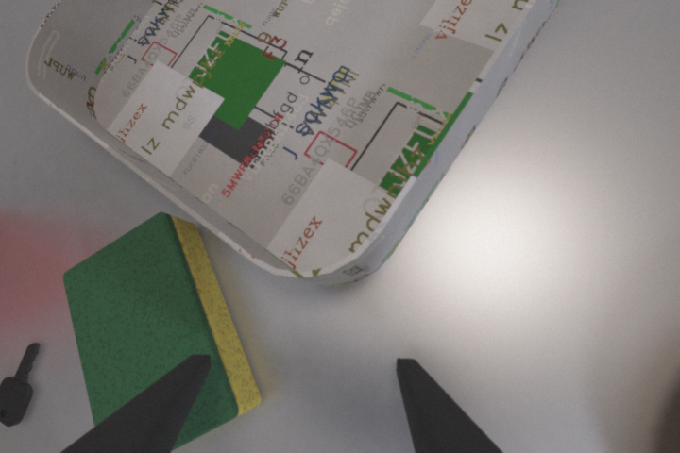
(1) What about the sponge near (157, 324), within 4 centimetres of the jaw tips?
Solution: nope
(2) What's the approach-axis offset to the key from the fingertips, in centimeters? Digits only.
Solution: 5
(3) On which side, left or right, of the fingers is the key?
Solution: left
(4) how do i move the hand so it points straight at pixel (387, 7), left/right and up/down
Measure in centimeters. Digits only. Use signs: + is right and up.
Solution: [+4, +15]
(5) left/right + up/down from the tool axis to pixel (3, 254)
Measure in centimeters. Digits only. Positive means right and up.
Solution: [-20, +1]
